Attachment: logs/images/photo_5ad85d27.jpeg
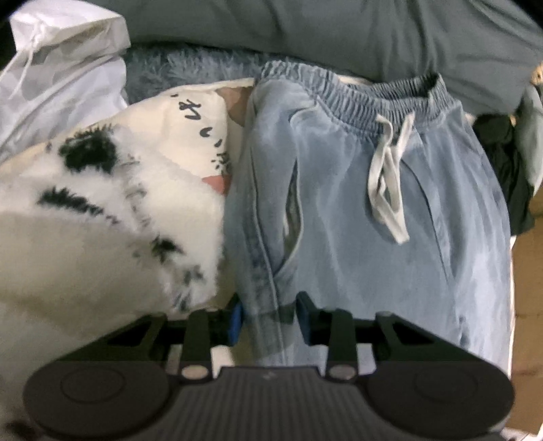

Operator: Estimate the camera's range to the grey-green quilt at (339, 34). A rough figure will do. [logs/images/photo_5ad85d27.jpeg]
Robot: Its depth is about 19 centimeters.
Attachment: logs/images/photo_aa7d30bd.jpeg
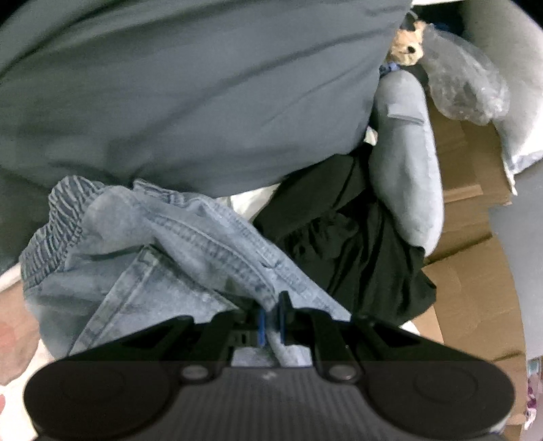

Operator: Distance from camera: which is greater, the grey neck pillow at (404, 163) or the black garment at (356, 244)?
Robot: The black garment, it's more distant.
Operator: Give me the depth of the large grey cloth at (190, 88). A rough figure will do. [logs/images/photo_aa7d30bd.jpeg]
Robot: 15 centimeters, roughly.
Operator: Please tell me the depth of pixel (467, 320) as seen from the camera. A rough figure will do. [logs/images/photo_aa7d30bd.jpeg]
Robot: 41 centimeters.
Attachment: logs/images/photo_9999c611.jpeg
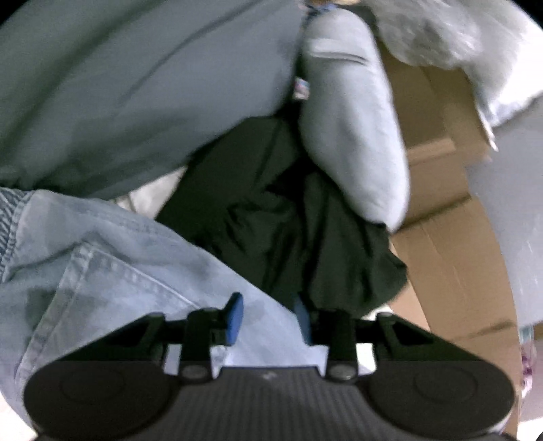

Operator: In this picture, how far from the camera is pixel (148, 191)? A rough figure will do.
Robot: Estimated at 23 centimeters.
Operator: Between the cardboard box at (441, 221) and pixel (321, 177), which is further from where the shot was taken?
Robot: The cardboard box at (441, 221).
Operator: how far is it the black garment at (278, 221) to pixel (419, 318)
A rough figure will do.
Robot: That's roughly 42 centimeters.
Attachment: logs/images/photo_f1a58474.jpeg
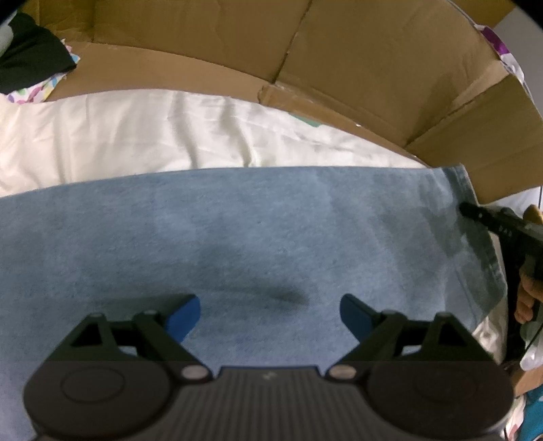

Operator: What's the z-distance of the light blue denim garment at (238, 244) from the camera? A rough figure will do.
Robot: Looks like 18 centimeters.
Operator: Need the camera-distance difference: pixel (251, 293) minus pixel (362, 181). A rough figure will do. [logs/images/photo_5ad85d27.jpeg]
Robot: Looks like -8 centimeters.
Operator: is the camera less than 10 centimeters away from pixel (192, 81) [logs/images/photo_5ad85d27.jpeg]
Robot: No.
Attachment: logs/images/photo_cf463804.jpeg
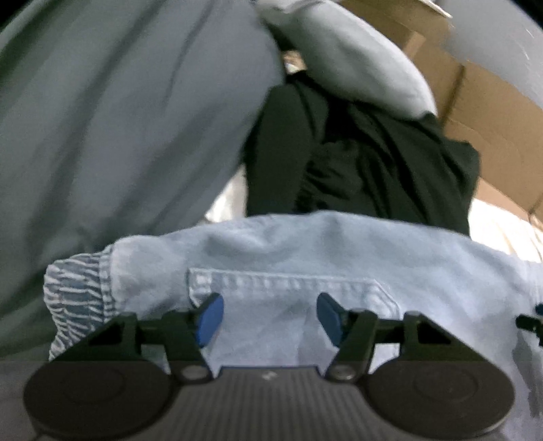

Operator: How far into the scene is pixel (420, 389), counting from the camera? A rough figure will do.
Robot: Roughly 4 centimeters from the viewpoint.
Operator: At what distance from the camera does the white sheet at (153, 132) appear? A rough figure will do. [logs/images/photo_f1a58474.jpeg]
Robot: That's 19 centimeters.
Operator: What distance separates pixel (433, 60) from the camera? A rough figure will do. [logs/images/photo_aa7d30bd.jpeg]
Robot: Around 26 centimeters.
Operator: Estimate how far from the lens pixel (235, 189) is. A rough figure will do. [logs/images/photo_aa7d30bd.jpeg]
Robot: It's roughly 26 centimeters from the lens.
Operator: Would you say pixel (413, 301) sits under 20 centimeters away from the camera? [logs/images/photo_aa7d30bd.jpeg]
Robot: No.
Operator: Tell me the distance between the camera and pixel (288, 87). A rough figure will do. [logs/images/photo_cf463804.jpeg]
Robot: That's 20 centimeters.
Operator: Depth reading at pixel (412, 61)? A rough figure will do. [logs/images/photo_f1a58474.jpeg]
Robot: It's 21 centimeters away.
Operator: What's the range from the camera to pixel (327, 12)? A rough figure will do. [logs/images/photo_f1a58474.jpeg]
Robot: About 19 centimeters.
